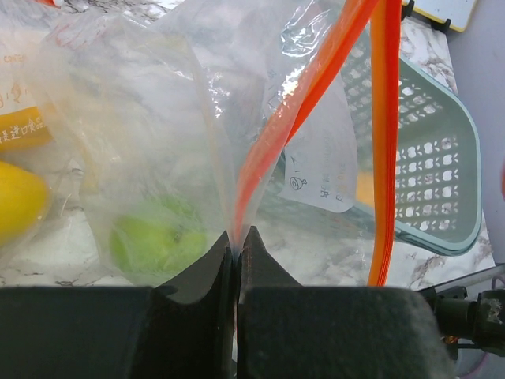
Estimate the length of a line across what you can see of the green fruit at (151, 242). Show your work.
Physical size ~ 9.5 cm
Opposite edges: (118, 264), (197, 214)
Apparent size = sqrt((197 - 118)**2 + (264 - 214)**2) = 93 px
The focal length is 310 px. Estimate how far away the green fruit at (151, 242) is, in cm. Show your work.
Depth = focal length * physical size / apparent size = 310 * 9.5 / 93 = 31.7 cm
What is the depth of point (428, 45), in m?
0.712
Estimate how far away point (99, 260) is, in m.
0.304
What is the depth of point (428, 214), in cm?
38.6
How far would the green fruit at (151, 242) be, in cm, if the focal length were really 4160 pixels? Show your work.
Depth = focal length * physical size / apparent size = 4160 * 9.5 / 93 = 424.9 cm
